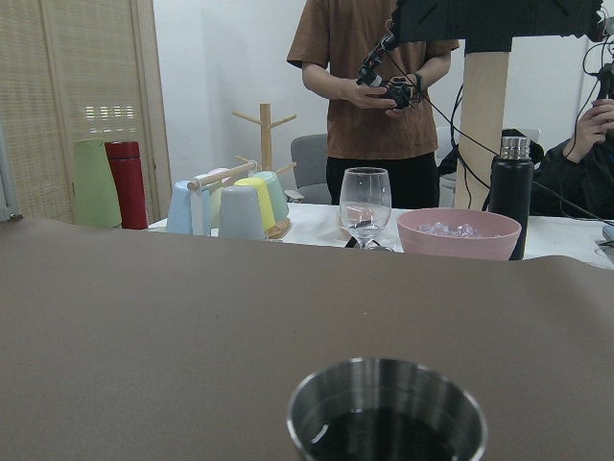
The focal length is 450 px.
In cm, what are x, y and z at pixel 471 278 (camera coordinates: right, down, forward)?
(18.1, 4.9, 49.2)

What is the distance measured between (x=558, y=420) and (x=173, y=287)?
1.200 feet

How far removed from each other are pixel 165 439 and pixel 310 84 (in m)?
1.406

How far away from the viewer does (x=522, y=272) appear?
0.503m

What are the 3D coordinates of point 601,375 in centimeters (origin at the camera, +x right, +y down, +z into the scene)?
(20.9, 10.1, 31.6)

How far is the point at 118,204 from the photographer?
0.805 meters

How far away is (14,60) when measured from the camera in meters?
1.273

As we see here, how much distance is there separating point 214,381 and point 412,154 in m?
1.341

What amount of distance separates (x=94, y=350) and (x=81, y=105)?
4.765 feet

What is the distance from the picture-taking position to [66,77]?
1.486 meters

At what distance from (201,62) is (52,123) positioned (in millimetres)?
1291

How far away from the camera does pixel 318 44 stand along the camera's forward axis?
1482mm

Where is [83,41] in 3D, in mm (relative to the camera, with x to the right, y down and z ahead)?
(-776, -663, 1542)

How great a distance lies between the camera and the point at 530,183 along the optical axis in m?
0.795

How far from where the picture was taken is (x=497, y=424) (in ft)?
0.886

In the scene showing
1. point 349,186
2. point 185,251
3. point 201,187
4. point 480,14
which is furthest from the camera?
point 480,14

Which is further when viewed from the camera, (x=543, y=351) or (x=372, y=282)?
(x=372, y=282)

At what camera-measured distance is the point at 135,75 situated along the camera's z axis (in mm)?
1783

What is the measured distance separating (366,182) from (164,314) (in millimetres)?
331

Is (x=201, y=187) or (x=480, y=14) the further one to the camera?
(x=480, y=14)

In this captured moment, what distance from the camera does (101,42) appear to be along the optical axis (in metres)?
1.608

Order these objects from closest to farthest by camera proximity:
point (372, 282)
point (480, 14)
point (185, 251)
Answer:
point (372, 282) < point (185, 251) < point (480, 14)

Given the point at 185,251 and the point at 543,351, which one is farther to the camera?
the point at 185,251
